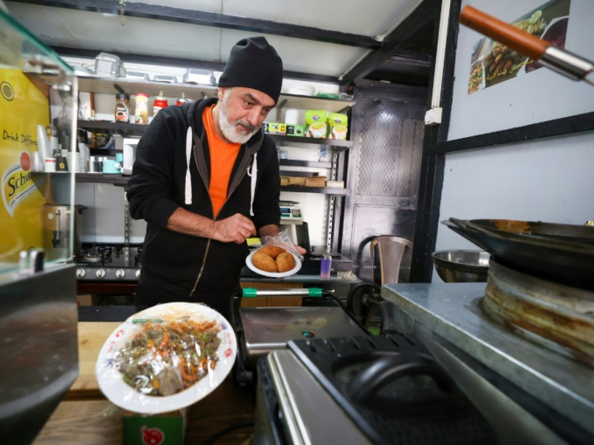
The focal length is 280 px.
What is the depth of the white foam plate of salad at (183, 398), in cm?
66.1
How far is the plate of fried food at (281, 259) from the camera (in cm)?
171.6
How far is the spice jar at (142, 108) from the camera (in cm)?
268.8
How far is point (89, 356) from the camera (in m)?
0.908
